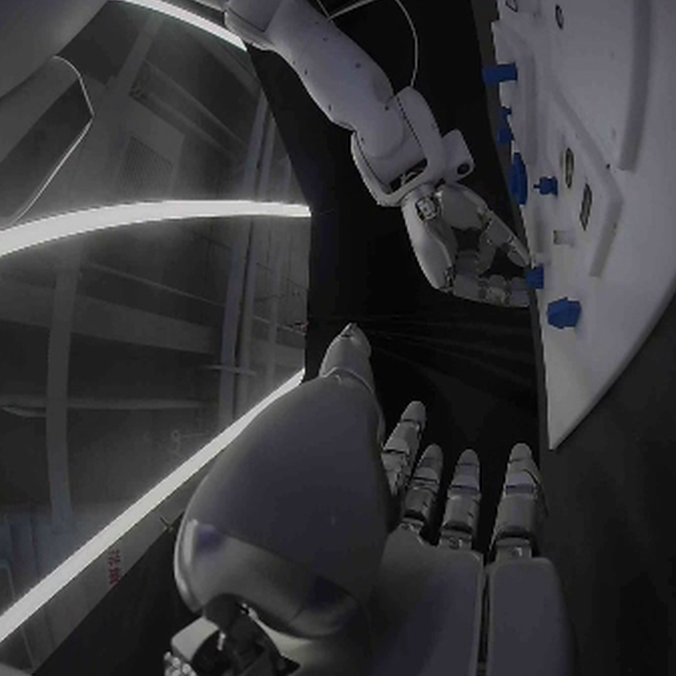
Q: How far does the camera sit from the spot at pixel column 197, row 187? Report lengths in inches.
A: 92.3
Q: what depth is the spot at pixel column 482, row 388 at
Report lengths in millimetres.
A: 854
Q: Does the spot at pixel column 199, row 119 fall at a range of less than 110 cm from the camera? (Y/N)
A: N.
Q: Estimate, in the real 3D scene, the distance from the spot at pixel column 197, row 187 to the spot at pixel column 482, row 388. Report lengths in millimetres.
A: 2712
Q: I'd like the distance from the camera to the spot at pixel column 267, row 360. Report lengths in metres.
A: 2.712
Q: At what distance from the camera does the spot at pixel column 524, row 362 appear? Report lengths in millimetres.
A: 799
